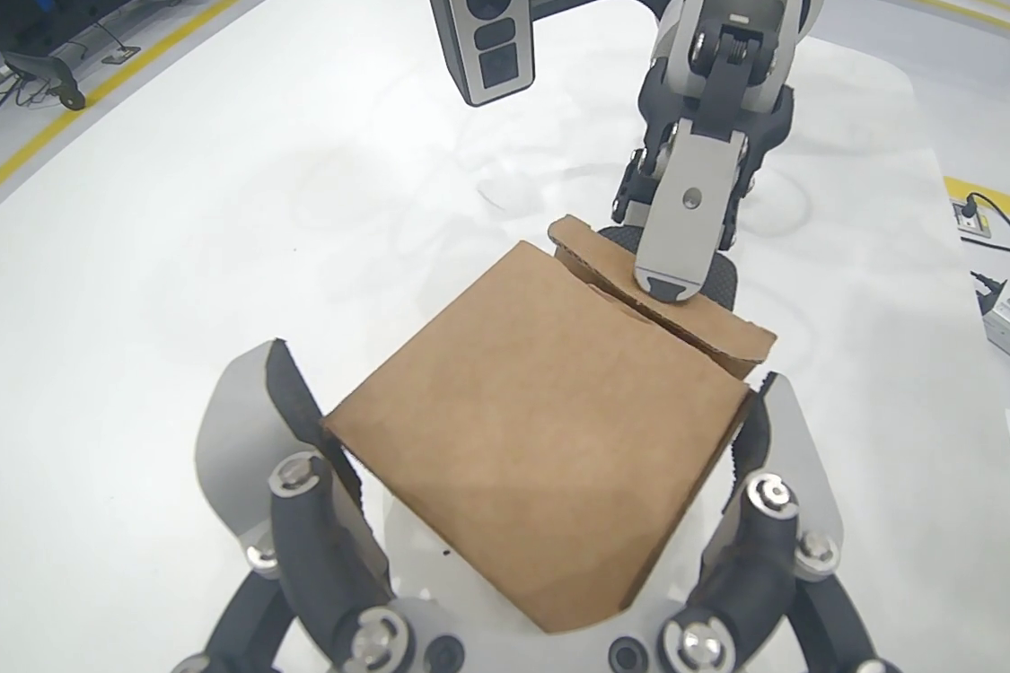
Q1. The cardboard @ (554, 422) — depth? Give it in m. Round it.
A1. ~0.10 meters

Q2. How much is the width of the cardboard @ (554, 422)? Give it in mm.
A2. ~81 millimeters

